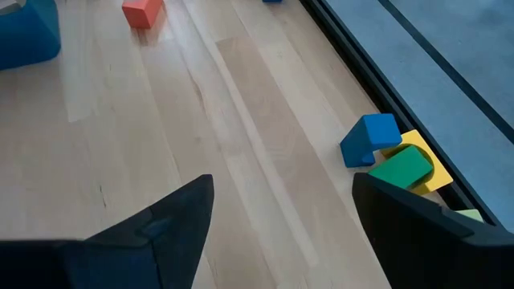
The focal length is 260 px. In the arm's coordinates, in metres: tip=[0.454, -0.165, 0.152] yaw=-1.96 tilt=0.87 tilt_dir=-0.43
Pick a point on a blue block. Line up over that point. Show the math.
Blue block: at (369, 139)
Going straight down, the gripper lands at: (259, 240)
Gap right in the picture ≈ 0.093 m
Gap up in the picture ≈ 0.075 m
Picture right, in the arm's axes = (cos(yaw), sin(yaw)) = (cos(-1.96), sin(-1.96)) = (-0.379, -0.925)
Picture up, in the arm's axes = (-sin(yaw), cos(yaw)) = (0.925, -0.379)
Move = gap right · picture right + gap up · picture up = 0.093 · (-0.379, -0.925) + 0.075 · (0.925, -0.379) = (0.034, -0.114) m
Goal = tip + move = (0.454, -0.165) + (0.034, -0.114) = (0.488, -0.279) m
Length of the move = √(0.034² + (-0.114)²) = 0.119 m
Lined up before the move (within 0.02 m)? 0.119 ≥ 0.02, so no
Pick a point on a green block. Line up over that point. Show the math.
Green block: at (401, 169)
Going straight down, the gripper lands at: (259, 240)
Gap right in the picture ≈ 0.134 m
Gap up in the picture ≈ 0.059 m
Picture right, in the arm's axes = (cos(yaw), sin(yaw)) = (cos(-1.96), sin(-1.96)) = (-0.379, -0.925)
Picture up, in the arm's axes = (-sin(yaw), cos(yaw)) = (0.925, -0.379)
Move = gap right · picture right + gap up · picture up = 0.134 · (-0.379, -0.925) + 0.059 · (0.925, -0.379) = (0.004, -0.146) m
Goal = tip + move = (0.454, -0.165) + (0.004, -0.146) = (0.458, -0.311) m
Length of the move = √(0.004² + (-0.146)²) = 0.146 m
Lined up before the move (within 0.02 m)? 0.146 ≥ 0.02, so no
